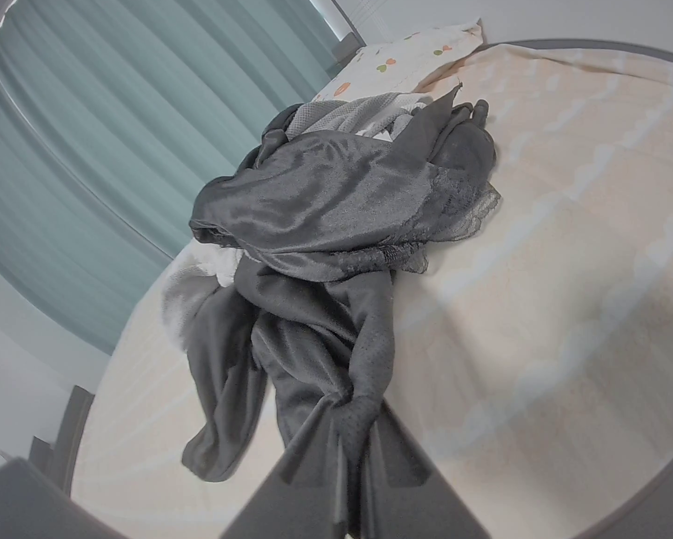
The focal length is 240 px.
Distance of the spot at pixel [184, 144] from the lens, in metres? 1.167 metres or so.
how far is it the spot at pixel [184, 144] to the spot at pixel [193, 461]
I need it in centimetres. I'd say 153.9 centimetres.
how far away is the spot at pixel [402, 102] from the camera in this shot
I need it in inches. It's roughly 9.1 inches from the lens.
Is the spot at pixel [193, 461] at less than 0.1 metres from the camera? no
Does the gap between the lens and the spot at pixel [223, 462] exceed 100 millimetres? yes
